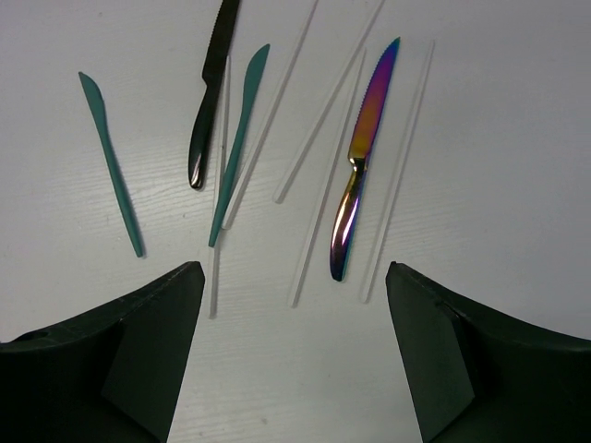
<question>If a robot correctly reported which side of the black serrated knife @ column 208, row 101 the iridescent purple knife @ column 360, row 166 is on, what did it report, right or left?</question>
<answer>right</answer>
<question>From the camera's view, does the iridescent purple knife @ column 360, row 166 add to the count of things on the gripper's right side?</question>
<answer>yes</answer>
